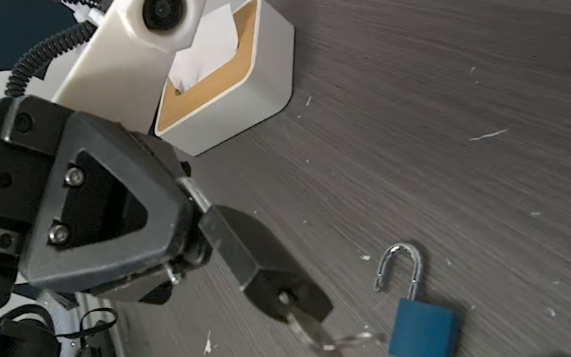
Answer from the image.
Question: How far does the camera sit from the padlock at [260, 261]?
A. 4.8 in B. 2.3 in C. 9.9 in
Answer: A. 4.8 in

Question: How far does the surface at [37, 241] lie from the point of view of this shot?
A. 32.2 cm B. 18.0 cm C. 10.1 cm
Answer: B. 18.0 cm

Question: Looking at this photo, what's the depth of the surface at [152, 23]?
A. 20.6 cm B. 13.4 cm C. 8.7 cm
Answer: A. 20.6 cm

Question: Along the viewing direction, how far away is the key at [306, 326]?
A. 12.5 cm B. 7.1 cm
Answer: A. 12.5 cm

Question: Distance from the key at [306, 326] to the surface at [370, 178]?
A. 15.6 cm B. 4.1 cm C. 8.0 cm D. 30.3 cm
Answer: D. 30.3 cm

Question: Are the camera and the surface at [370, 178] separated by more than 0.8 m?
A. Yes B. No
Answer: B. No

